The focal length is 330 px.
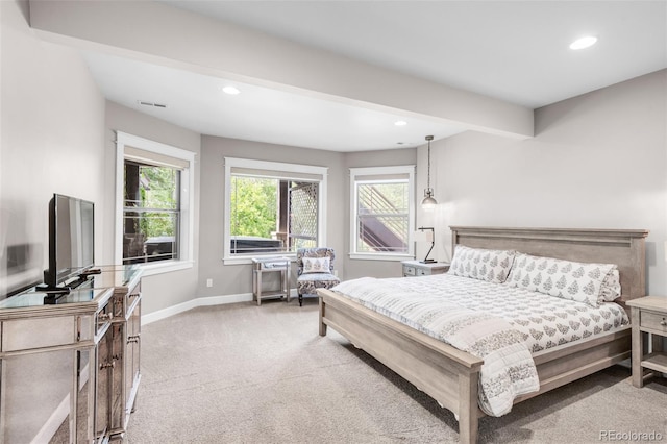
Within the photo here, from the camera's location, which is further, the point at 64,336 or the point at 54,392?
the point at 54,392

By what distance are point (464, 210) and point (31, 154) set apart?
15.0ft

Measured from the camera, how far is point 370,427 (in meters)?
2.09

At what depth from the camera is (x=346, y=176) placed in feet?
19.9

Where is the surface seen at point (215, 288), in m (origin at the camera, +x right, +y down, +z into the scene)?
(-1.81, 1.01, 5.10)

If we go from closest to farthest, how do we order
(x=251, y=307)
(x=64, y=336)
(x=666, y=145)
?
1. (x=64, y=336)
2. (x=666, y=145)
3. (x=251, y=307)

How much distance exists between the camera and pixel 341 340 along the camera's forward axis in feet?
11.9

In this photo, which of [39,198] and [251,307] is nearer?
[39,198]

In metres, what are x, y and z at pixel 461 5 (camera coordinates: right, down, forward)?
(0.77, -1.31, 2.02)

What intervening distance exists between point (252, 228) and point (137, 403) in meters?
3.41

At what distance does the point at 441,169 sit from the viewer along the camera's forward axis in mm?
5160

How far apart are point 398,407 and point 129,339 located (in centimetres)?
188

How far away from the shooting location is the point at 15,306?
4.49ft

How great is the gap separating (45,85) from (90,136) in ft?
3.51

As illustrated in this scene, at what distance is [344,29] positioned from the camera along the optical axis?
7.49 ft

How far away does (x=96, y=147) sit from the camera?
330 cm

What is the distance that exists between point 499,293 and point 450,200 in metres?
2.03

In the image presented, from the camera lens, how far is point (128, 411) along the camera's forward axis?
210 cm

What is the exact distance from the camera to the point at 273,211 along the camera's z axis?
5.76m

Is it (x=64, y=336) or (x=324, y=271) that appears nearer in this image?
(x=64, y=336)

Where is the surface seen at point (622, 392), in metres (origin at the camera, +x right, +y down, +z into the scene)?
(2.22, 1.31, 2.55)

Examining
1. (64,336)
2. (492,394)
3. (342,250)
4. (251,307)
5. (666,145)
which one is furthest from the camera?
(342,250)

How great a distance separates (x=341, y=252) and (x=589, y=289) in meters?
3.82
